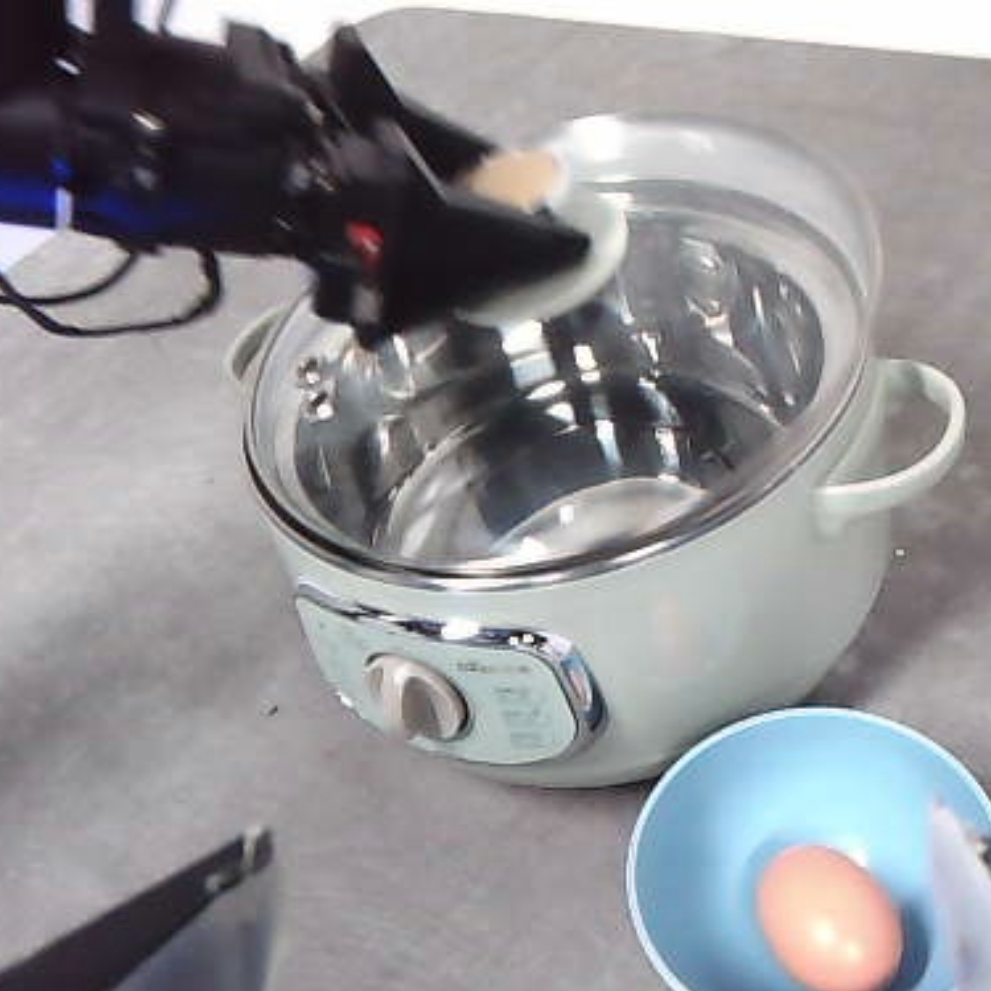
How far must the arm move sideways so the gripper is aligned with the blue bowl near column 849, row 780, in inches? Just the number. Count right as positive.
3.3
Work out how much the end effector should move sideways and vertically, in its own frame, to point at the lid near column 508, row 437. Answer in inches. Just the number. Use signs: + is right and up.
(-1.9, -1.6)
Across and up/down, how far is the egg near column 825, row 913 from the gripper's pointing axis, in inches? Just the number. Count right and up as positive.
(2.7, -5.9)
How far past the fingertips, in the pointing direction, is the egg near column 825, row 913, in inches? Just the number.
8.2
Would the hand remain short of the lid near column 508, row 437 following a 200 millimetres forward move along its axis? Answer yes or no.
yes
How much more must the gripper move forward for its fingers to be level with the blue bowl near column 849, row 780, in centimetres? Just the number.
25.5
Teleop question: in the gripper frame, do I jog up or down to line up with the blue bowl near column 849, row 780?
down
